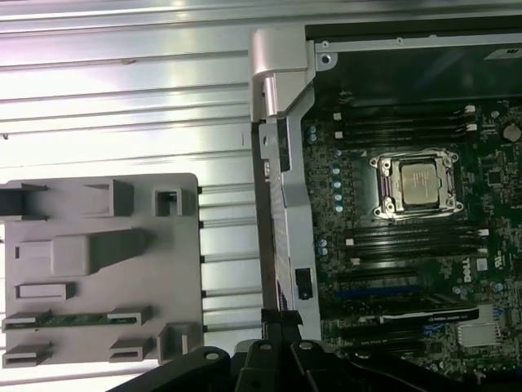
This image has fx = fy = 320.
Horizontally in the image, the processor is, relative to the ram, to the right.
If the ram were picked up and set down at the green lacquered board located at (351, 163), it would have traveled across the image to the right.
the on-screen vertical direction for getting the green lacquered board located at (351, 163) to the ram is down
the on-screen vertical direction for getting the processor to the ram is down
